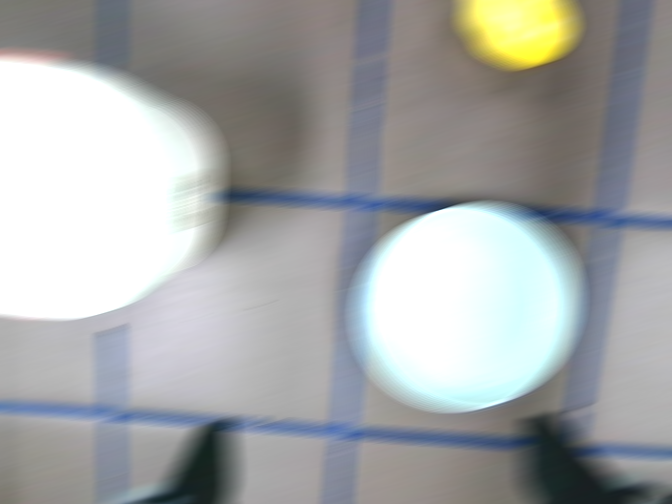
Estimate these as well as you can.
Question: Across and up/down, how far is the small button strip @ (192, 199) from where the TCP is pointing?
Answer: 12.8 cm left; 7.8 cm up

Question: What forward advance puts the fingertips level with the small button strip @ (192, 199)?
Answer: 23.2 cm

